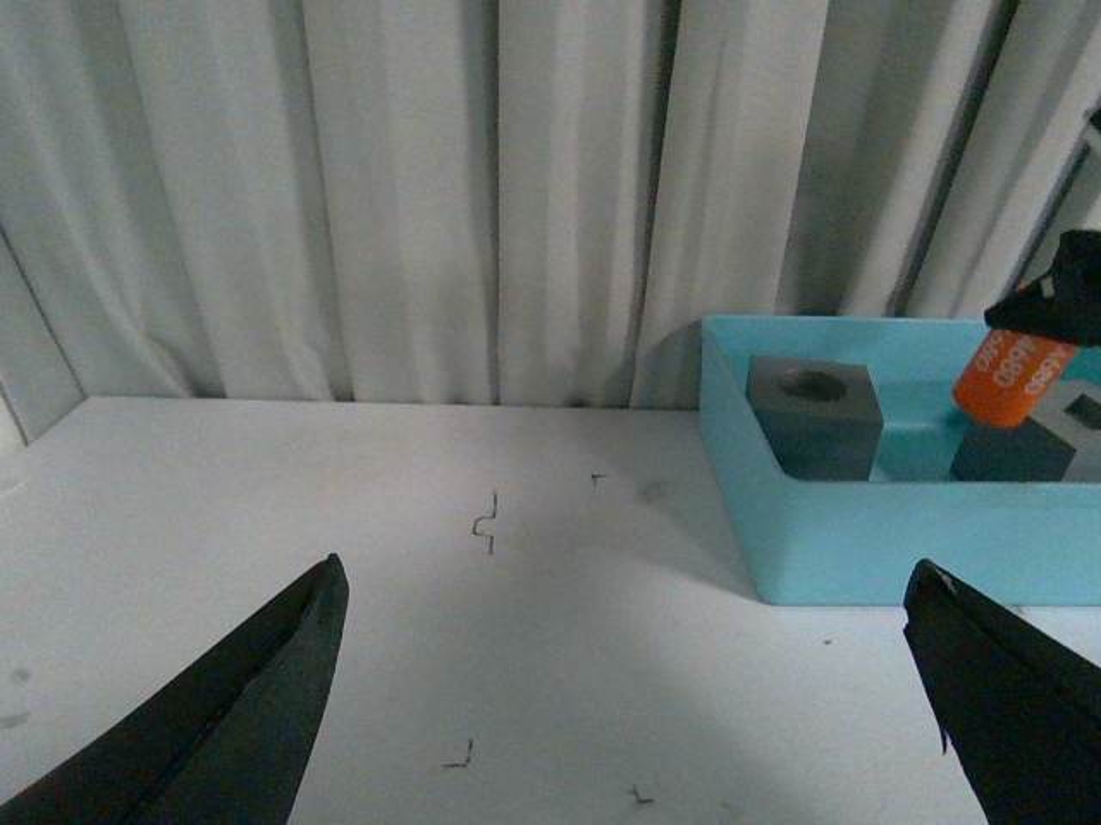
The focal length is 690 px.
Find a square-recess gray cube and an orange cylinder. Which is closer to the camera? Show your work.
Square-recess gray cube: pixel (816, 408), depth ≈ 47.4 cm
Orange cylinder: pixel (1010, 370), depth ≈ 36.5 cm
Comparison: 36.5 < 47.4
Closer: orange cylinder
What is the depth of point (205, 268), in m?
0.544
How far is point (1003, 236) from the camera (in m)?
0.536
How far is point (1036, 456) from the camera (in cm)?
47.1
